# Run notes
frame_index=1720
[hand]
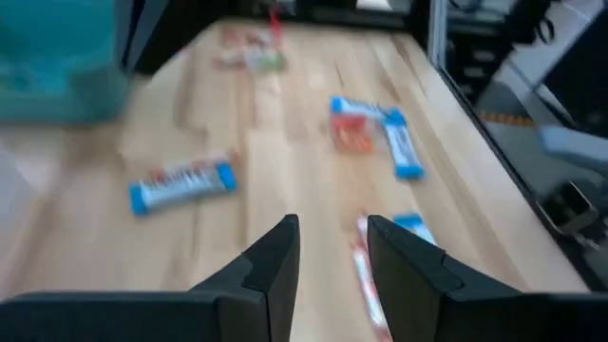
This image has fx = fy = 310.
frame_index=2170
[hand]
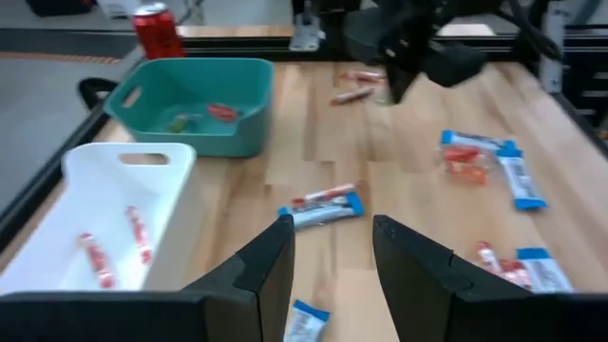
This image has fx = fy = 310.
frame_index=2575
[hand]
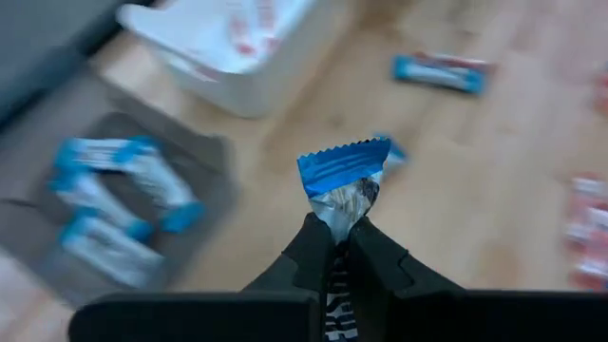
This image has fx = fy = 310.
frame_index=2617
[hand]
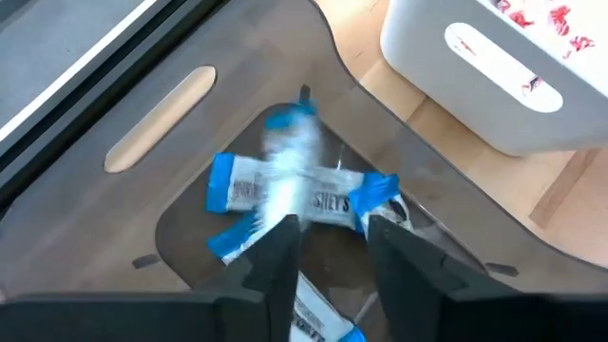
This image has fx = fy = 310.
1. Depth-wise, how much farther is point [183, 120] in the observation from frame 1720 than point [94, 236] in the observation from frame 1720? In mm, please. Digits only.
102
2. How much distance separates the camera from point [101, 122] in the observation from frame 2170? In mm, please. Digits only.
476
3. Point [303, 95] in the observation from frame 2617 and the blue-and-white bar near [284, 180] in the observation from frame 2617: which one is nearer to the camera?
blue-and-white bar near [284, 180] in the observation from frame 2617
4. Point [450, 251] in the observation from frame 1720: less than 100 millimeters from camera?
no
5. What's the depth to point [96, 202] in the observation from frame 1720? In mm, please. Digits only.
276
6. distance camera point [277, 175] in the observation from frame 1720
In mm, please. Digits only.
326
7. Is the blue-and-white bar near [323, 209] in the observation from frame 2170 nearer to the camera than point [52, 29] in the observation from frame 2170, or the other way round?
blue-and-white bar near [323, 209] in the observation from frame 2170
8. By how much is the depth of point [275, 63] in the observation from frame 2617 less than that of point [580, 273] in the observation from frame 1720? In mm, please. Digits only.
105
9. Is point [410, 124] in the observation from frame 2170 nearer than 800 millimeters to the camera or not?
yes
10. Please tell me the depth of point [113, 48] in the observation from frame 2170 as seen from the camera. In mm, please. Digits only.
2597
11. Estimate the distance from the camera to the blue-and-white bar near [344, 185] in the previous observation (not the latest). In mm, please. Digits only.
98
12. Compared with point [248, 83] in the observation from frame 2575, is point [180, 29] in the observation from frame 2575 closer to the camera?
no
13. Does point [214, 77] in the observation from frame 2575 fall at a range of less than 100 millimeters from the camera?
no
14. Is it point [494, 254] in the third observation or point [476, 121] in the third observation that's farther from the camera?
point [476, 121] in the third observation
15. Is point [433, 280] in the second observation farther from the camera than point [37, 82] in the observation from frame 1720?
no
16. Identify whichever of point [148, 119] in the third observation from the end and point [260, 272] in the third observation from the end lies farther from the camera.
point [148, 119] in the third observation from the end
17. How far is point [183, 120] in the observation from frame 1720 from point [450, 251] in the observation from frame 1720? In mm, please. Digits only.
320
